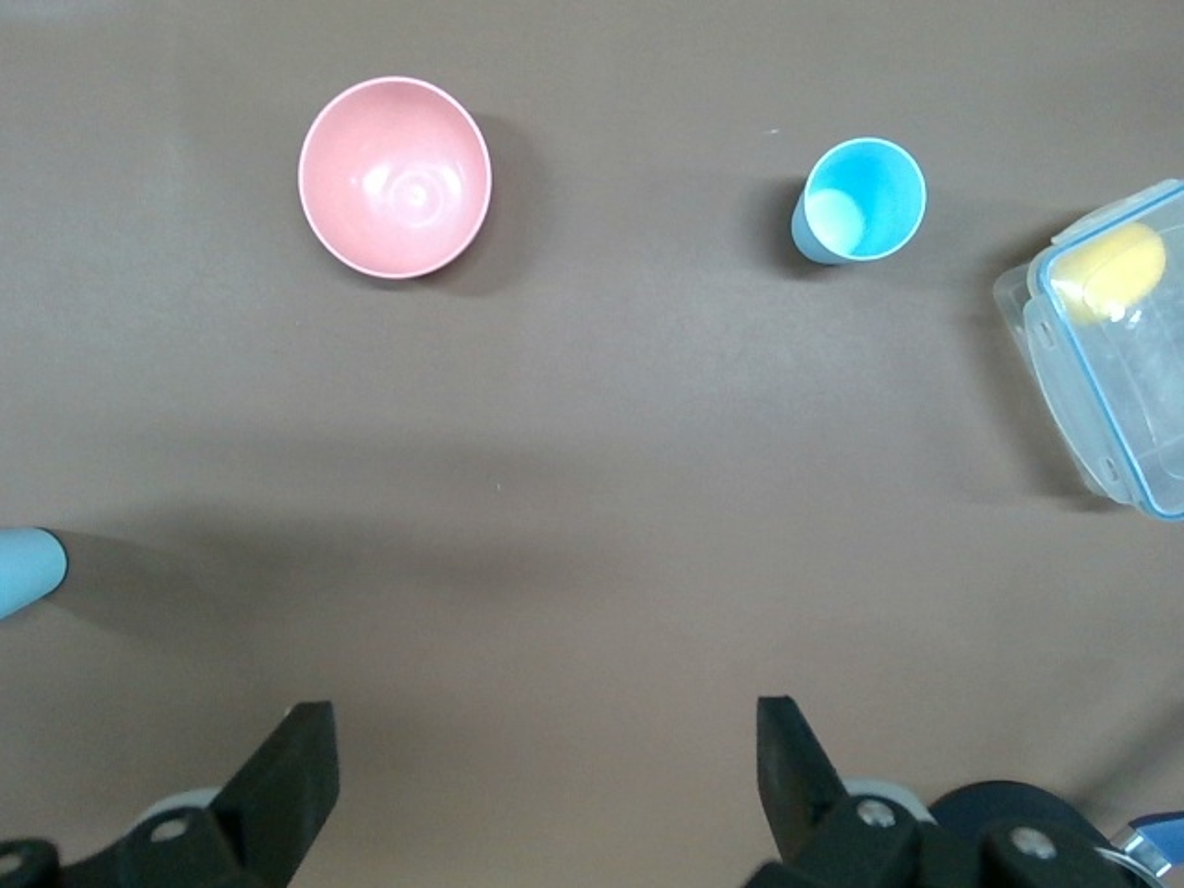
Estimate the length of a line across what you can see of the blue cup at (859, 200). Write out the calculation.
Real size: about 8.6 cm
Endpoints: (859, 139), (859, 261)
Size in the image = 261 - 139 = 122 px
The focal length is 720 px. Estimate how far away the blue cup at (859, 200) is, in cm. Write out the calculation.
Distance from the camera = focal length * real size / size in the image = 720 * 8.6 / 122 = 50.8 cm
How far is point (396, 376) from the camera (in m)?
0.55
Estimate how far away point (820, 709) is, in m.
0.57
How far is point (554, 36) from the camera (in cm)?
52.4
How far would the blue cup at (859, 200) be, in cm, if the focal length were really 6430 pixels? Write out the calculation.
Distance from the camera = focal length * real size / size in the image = 6430 * 8.6 / 122 = 453.3 cm
